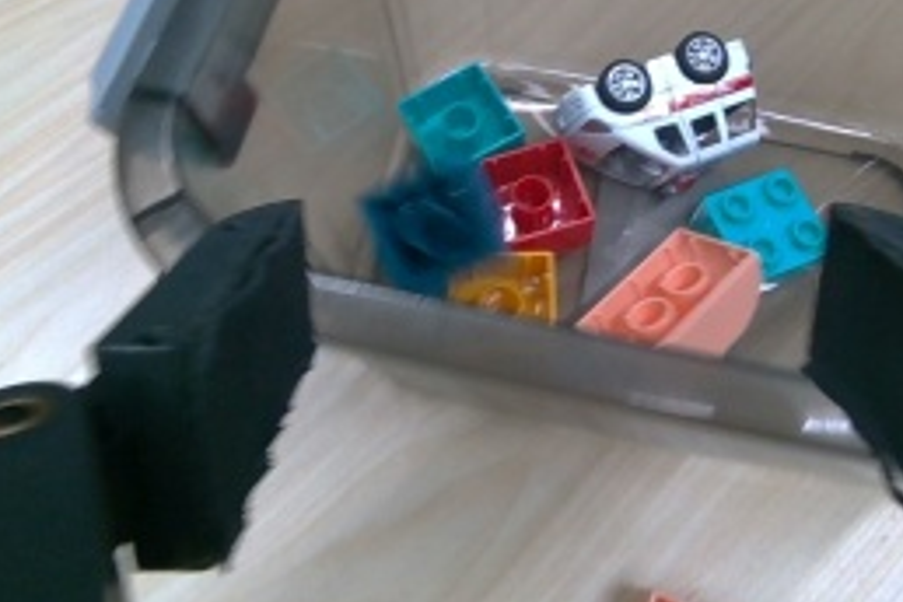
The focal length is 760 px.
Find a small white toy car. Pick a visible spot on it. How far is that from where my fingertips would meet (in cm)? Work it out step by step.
Where the fingertips would meet: at (561, 264), depth ≈ 11.4 cm
Small white toy car: at (663, 117), depth ≈ 23.5 cm
Ahead = object depth - fingertip depth = 23.5 - 11.4 = 12.1 cm
Right of the fingertips ≈ 4.2 cm
Down from the fingertips ≈ -3.7 cm
Total distance = √(ahead² + right² + down²) = √(12.1² + 4.2² + (-3.7)²) = 13.3 cm
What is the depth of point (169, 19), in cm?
14.4
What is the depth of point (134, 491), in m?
0.069
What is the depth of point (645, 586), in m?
0.218
